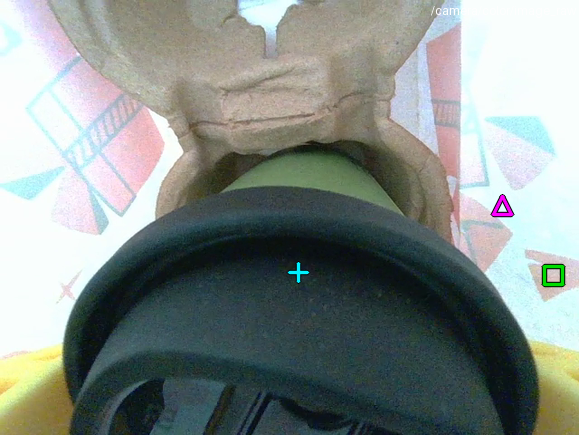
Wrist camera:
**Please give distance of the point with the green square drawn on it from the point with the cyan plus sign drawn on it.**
Around 0.208 metres.

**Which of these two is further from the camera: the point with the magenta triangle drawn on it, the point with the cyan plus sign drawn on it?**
The point with the magenta triangle drawn on it.

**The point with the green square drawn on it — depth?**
Around 0.202 metres.

